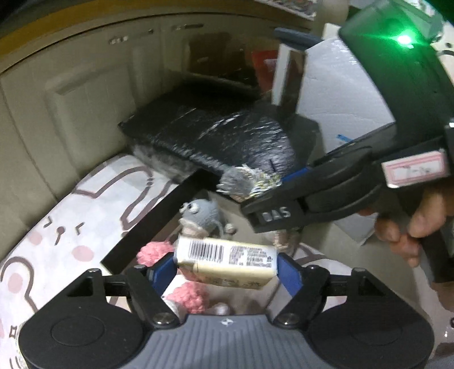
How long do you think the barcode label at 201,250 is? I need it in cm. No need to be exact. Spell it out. two centimetres
